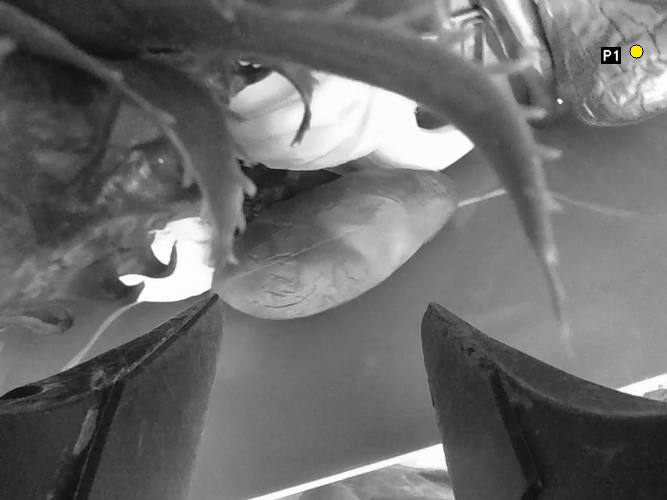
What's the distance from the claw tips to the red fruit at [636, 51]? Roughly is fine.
14 centimeters
